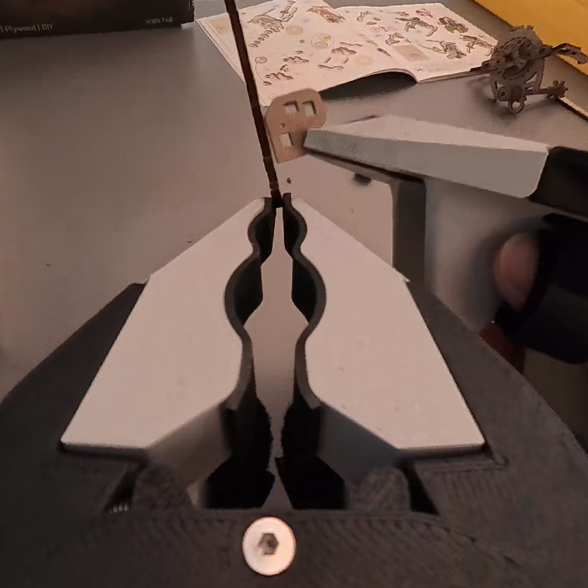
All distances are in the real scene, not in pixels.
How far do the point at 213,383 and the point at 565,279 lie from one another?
0.099 m

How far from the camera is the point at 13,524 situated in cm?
5.9

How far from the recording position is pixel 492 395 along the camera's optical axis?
7.5 centimetres

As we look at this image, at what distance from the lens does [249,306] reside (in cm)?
10.8

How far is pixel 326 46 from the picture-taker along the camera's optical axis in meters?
0.345

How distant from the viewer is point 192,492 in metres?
0.085

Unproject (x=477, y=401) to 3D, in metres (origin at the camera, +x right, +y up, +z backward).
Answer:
(0.029, -0.016, -0.074)

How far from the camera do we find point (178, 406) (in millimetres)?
73

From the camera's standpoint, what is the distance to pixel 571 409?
0.155m

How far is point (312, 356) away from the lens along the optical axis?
0.264 feet

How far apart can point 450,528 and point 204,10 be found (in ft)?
1.466

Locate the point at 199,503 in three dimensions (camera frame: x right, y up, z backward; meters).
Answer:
(-0.033, -0.071, -0.164)

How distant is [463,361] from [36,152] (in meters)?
0.258

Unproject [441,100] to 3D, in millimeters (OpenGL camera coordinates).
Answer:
(123, 164, -353)

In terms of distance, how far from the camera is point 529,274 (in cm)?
12.7
